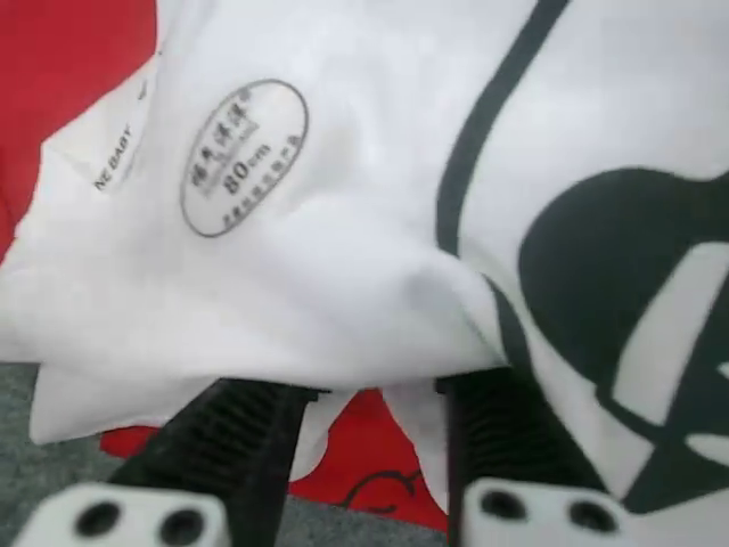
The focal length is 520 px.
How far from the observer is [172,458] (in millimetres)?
84

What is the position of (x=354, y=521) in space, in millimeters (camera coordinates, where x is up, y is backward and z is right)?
(-97, -197, -1)

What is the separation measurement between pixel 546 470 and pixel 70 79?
15.3cm

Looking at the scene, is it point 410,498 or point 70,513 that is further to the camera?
point 410,498

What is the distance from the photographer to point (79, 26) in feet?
0.464

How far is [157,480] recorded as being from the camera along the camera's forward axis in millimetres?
79

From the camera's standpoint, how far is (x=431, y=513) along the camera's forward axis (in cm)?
19.1

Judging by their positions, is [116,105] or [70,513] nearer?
[70,513]

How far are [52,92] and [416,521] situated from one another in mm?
186

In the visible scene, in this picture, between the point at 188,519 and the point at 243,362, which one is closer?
the point at 188,519

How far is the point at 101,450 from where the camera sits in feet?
0.606

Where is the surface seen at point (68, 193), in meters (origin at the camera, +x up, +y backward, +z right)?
(0.020, -0.144, -0.080)

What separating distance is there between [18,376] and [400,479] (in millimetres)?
136

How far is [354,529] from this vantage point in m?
0.198

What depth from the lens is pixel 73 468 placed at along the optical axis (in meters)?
0.187

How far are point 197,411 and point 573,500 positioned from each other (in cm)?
6.4

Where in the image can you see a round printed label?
[242,141]

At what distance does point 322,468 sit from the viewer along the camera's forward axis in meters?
0.184
